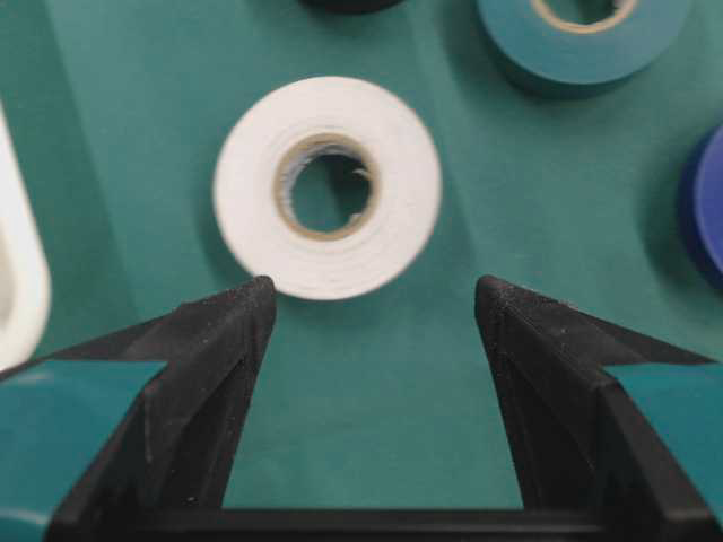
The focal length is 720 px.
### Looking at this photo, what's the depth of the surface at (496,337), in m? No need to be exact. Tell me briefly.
The z-distance from the camera to the surface at (496,337) is 0.15 m.

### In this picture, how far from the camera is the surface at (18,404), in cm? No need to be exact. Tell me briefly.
The z-distance from the camera to the surface at (18,404) is 8 cm.

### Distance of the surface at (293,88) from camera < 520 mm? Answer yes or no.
yes

